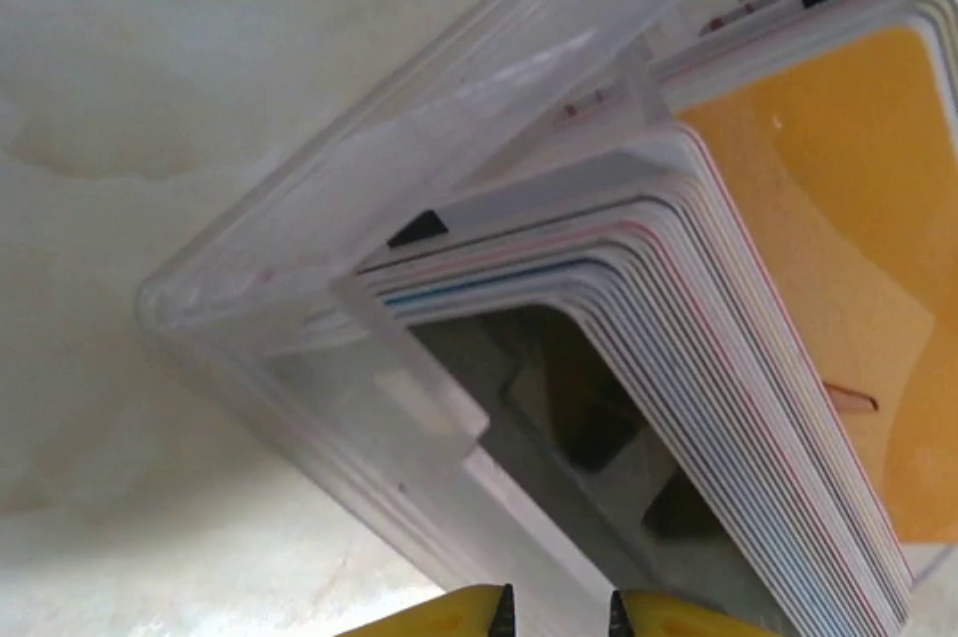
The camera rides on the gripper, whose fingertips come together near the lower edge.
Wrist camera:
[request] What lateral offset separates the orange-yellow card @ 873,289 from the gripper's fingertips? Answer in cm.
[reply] right: 3.6 cm
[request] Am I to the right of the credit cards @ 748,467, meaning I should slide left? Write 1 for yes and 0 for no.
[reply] 0
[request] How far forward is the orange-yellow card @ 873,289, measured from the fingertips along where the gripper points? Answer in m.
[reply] 0.008 m
